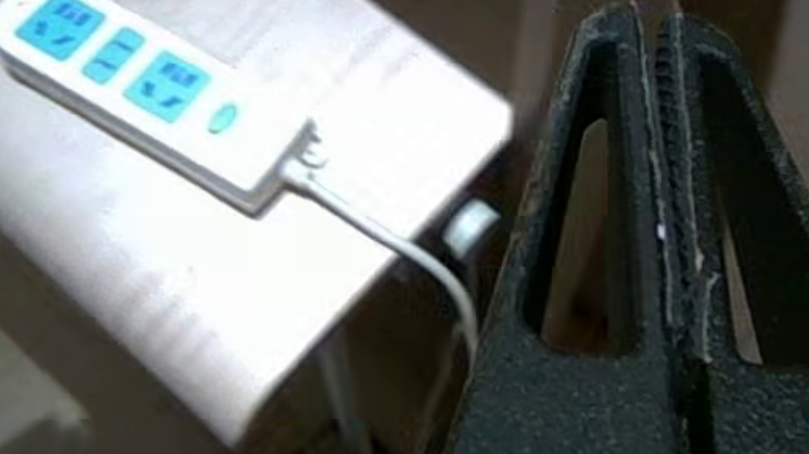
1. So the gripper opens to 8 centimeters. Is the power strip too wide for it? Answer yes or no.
No
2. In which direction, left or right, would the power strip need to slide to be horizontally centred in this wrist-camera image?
Right
